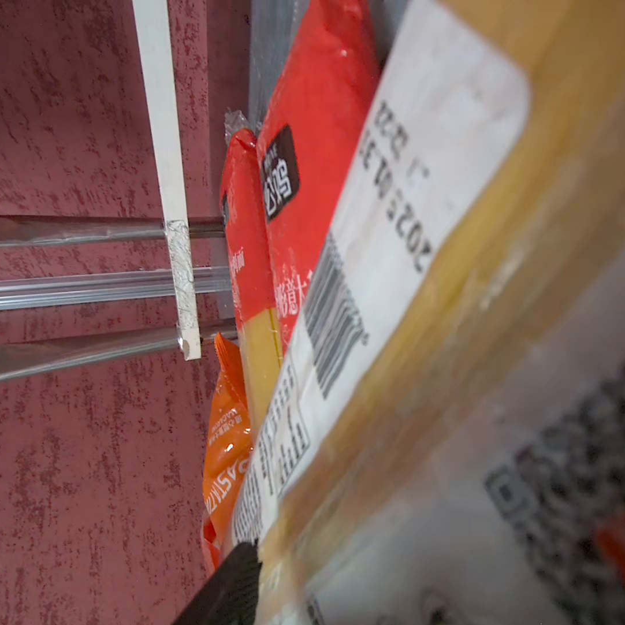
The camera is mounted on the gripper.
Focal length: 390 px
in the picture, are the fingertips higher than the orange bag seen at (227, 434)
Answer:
No.
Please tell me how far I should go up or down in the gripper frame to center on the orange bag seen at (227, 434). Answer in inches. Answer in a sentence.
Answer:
The up/down offset of the orange bag seen at (227, 434) from the tool axis, in the gripper's frame, is 5.3 in down.
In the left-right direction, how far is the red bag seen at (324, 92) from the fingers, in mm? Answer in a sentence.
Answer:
The off-center distance of the red bag seen at (324, 92) from the gripper centerline is 10 mm to the left.
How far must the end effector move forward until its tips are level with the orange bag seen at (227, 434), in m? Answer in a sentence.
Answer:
The remaining forward travel before the fingers are even with the orange bag seen at (227, 434) is 0.204 m.
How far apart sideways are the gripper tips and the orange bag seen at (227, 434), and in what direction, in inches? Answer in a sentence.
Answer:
Centering the tool tip on the orange bag seen at (227, 434) calls for a sideways translation of 4.7 in to the left.
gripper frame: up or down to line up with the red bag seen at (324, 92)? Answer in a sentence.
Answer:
In the tool frame, pointing straight at the red bag seen at (324, 92) requires the gripper to move up.
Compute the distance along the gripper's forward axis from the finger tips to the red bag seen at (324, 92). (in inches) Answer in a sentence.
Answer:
Along the tool axis, the red bag seen at (324, 92) sits beyond the tool tip by 2.3 in.
